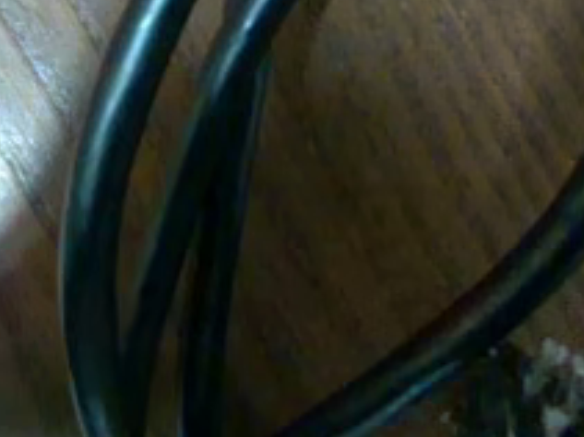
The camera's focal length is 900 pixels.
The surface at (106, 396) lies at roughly 3.5 in from the camera.
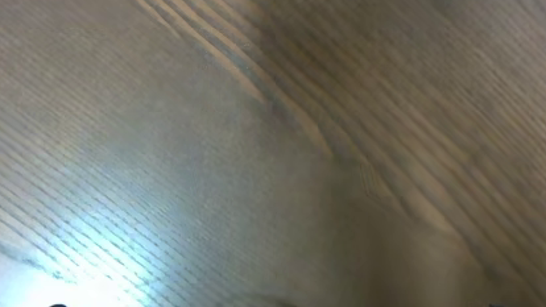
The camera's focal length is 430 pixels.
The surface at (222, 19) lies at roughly 12.3 in from the camera.
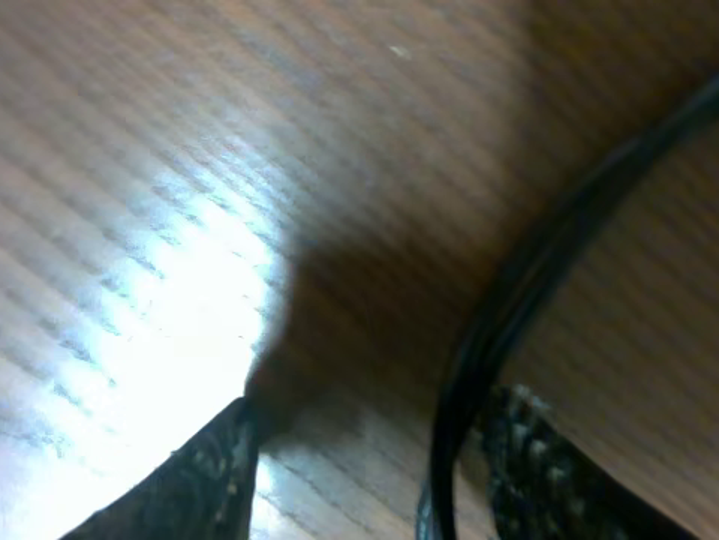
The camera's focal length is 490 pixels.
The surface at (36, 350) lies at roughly 3.7 in from the camera.
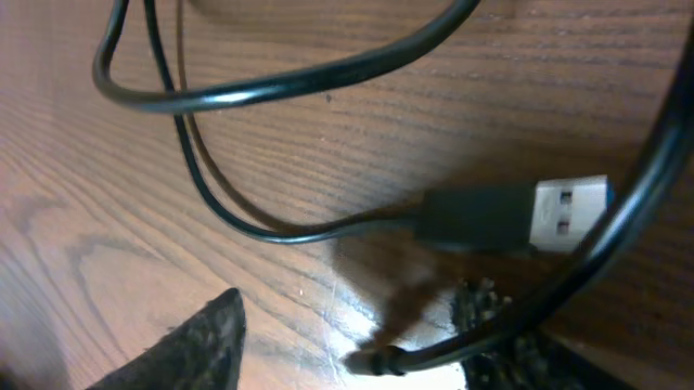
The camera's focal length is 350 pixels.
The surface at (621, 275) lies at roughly 3.0 in from the camera.
